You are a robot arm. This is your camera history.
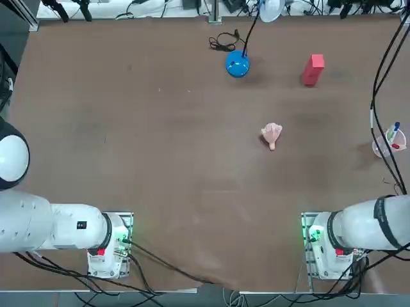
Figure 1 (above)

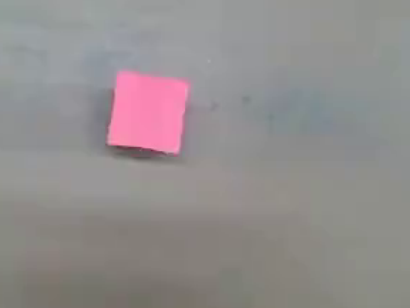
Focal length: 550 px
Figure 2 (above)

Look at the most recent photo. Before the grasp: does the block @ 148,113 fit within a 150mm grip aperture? yes
